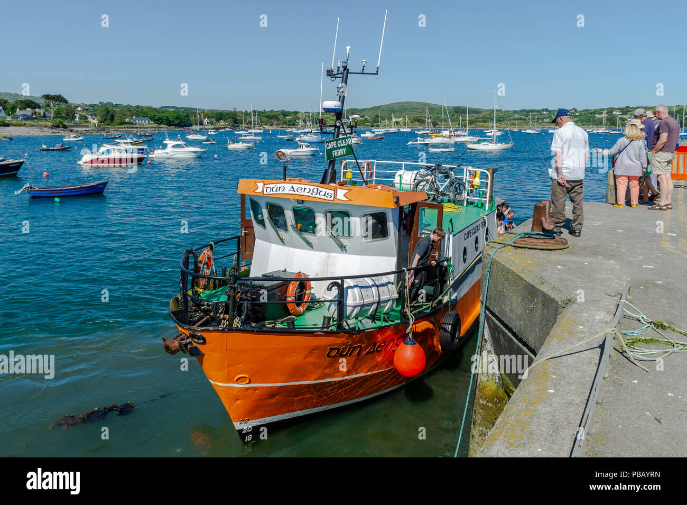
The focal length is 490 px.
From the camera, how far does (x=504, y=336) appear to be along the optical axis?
6.56m

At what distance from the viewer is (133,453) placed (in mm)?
8195

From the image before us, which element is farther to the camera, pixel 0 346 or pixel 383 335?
pixel 0 346

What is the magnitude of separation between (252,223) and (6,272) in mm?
13875

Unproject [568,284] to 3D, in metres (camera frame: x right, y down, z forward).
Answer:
(2.63, 0.38, 5.74)

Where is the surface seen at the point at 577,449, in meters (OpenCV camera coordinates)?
(1.47, 1.24, 3.10)

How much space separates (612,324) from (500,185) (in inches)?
1599

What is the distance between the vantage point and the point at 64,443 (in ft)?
27.7

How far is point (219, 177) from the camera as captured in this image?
176 ft

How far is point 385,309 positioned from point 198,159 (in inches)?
2915

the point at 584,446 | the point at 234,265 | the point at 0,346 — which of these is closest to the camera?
the point at 584,446

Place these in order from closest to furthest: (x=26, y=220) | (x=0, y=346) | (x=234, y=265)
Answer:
(x=234, y=265) < (x=0, y=346) < (x=26, y=220)

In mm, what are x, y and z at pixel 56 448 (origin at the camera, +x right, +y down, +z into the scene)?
(-4854, 3314, 8305)

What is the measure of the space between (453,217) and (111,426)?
9.02 metres

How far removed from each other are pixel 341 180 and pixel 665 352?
6.77m

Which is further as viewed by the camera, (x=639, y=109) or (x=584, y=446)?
(x=639, y=109)

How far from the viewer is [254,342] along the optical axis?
739 centimetres

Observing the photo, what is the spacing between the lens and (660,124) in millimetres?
10688

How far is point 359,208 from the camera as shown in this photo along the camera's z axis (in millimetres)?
8508

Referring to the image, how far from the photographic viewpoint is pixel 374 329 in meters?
8.14

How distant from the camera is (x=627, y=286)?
5.75 meters

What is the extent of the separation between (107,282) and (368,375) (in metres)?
12.1

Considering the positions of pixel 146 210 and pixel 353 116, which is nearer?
pixel 353 116
